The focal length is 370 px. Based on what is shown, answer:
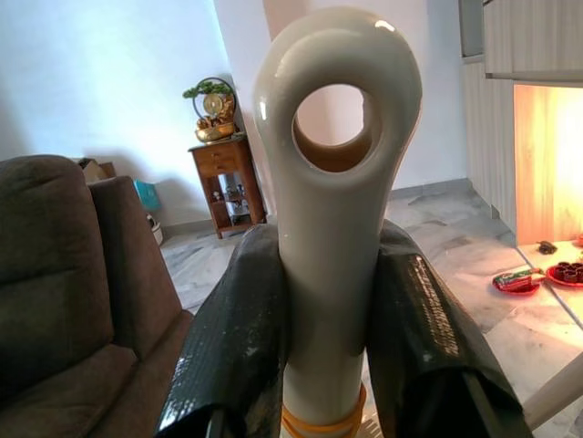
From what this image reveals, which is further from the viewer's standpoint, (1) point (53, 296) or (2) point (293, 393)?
(1) point (53, 296)

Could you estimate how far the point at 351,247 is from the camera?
2.65 inches

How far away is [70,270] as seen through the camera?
2.510 feet

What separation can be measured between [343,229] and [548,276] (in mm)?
1798

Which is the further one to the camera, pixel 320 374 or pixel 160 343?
pixel 160 343

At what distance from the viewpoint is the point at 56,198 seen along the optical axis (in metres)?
0.76

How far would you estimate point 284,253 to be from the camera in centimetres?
7.2

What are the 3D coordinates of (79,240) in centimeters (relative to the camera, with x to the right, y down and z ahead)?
(-45.3, 5.0, 77.6)

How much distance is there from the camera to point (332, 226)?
0.07m

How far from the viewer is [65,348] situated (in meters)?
0.76

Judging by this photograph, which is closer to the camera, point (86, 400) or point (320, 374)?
point (320, 374)

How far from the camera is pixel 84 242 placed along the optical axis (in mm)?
782

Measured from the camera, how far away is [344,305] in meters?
0.07

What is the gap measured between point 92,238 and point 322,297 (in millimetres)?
846

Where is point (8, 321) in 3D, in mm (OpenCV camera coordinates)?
(-574, 211, 740)

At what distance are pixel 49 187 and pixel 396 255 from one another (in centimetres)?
86.2

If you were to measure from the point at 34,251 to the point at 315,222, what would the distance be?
0.87 metres

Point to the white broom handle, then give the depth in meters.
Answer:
(333, 228), 0.065 meters
